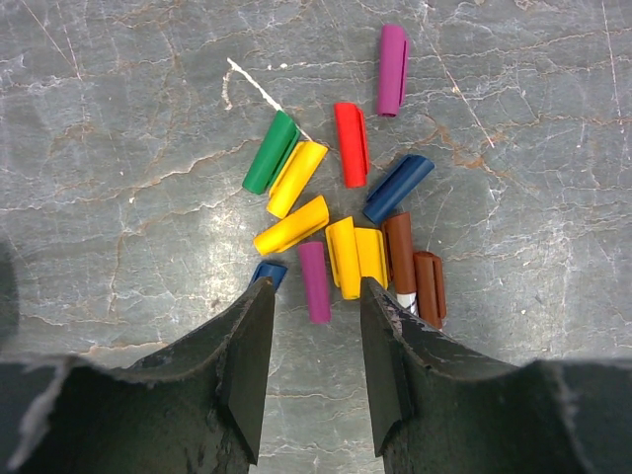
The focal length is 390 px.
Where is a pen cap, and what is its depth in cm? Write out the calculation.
Position in the image: (343, 257)
Edges: (338, 221), (351, 299)
Apparent size = sqrt((351 - 338)^2 + (299 - 221)^2) = 79 px
True size ≈ 4.0 cm
Distance = focal length * true size / apparent size = 390 * 4.0 / 79 = 19.7 cm
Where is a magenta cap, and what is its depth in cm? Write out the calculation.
Position in the image: (314, 272)
Edges: (310, 241), (321, 323)
Apparent size = sqrt((321 - 310)^2 + (323 - 241)^2) = 83 px
True size ≈ 4.2 cm
Distance = focal length * true size / apparent size = 390 * 4.2 / 83 = 19.7 cm
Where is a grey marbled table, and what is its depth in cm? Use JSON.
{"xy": [119, 118], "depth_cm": 19.3}
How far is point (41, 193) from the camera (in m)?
0.195
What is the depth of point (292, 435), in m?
0.214
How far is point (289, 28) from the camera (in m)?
0.192
